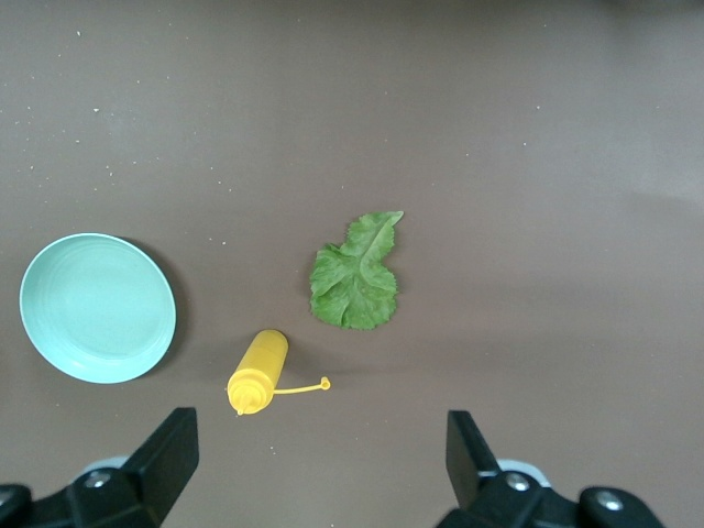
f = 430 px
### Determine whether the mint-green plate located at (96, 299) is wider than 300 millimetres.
No.

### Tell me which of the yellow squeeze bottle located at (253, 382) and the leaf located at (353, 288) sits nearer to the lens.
yellow squeeze bottle

